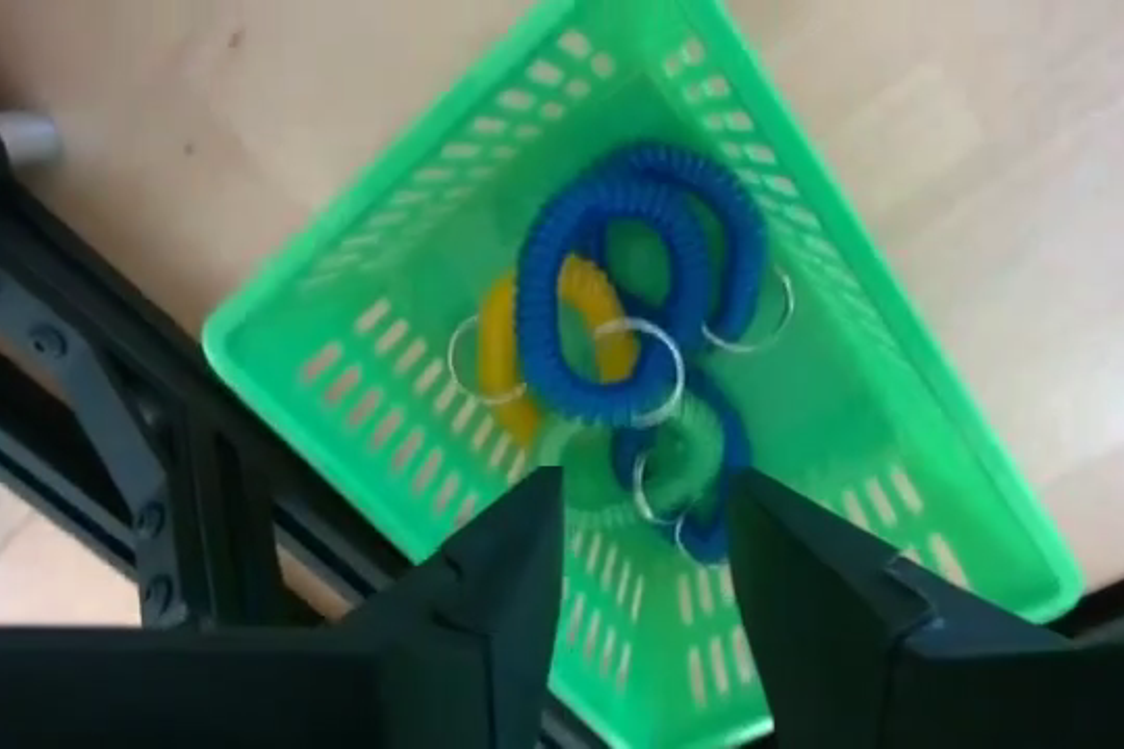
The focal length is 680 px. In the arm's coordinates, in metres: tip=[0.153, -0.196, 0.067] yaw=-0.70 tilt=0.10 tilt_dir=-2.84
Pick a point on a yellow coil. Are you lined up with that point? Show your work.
Yellow coil: pixel (585, 288)
Spot straight below the gripper: (637, 371)
Offset right in the image ≈ -0.013 m
Offset up in the image ≈ 0.017 m
Image right, in the arm's axes = (cos(yaw), sin(yaw)) = (cos(-0.70), sin(-0.70)) = (0.765, -0.644)
Image up, in the arm's axes = (-sin(yaw), cos(yaw)) = (0.644, 0.765)
Move = offset right × image right + offset up × image up = -0.013 × (0.765, -0.644) + 0.017 × (0.644, 0.765) = (0.001, 0.021) m
Goal = tip + move = (0.153, -0.196) + (0.001, 0.021) = (0.154, -0.175) m
Distance to move = √(0.001² + 0.021²) = 0.021 m
Lined up (within 0.02 m)? 0.021 ≥ 0.02, so no
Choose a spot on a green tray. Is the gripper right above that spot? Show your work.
Green tray: pixel (612, 71)
Spot straight below the gripper: (637, 371)
Offset right in the image ≈ -0.007 m
Offset up in the image ≈ 0.063 m
Image right, in the arm's axes = (cos(yaw), sin(yaw)) = (cos(-0.70), sin(-0.70)) = (0.765, -0.644)
Image up, in the arm's axes = (-sin(yaw), cos(yaw)) = (0.644, 0.765)
Move = offset right × image right + offset up × image up = -0.007 × (0.765, -0.644) + 0.063 × (0.644, 0.765) = (0.035, 0.053) m
Goal = tip + move = (0.153, -0.196) + (0.035, 0.053) = (0.188, -0.143) m
Distance to move = √(0.035² + 0.053²) = 0.064 m
Lined up (within 0.02 m)? 0.064 ≥ 0.02, so no
